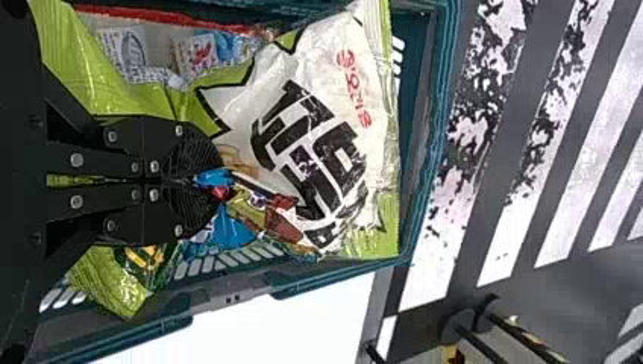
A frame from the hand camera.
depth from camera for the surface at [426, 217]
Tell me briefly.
About 1.74 metres from the camera.
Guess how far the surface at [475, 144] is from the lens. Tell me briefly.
About 1.72 metres from the camera.
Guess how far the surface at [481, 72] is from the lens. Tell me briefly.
About 1.56 metres.
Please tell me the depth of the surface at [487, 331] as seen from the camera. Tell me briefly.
About 2.53 metres from the camera.
